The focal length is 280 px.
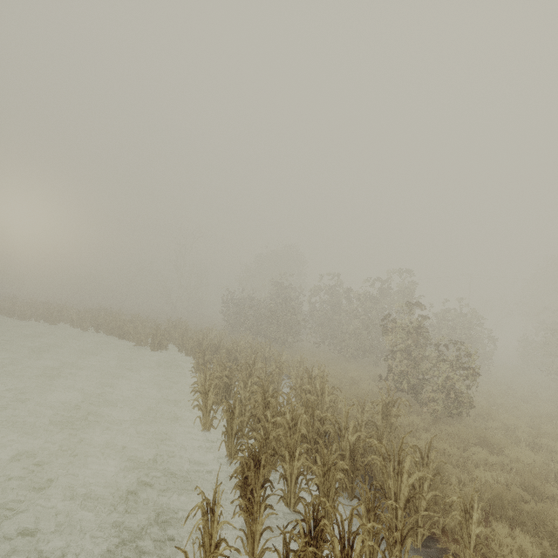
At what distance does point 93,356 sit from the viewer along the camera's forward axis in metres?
17.6

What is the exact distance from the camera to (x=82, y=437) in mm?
8125

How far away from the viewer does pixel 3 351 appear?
16203mm

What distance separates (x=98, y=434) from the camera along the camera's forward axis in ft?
27.5

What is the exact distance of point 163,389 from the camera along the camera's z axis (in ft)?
42.2

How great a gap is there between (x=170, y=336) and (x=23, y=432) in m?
11.5

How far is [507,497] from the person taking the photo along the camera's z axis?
5.52 metres

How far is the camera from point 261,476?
17.0 ft

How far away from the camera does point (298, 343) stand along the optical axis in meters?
27.0

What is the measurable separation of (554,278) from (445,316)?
2936 centimetres

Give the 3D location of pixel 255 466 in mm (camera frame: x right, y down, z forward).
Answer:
(-450, 3525, 5234)

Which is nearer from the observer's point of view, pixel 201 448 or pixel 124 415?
pixel 201 448

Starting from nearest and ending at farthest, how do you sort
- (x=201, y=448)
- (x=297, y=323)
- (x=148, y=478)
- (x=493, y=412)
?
1. (x=148, y=478)
2. (x=201, y=448)
3. (x=493, y=412)
4. (x=297, y=323)

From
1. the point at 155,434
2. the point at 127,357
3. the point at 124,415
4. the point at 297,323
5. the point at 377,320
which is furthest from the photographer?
the point at 297,323

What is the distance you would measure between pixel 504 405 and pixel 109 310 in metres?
30.3

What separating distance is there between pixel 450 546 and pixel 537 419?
9.68m

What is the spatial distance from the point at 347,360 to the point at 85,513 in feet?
55.1

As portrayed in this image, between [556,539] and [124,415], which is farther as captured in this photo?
[124,415]

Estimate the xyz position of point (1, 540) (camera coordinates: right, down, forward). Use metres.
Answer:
(-4.65, 4.39, 4.68)

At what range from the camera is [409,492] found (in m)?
4.94

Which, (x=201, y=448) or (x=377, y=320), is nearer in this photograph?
(x=201, y=448)
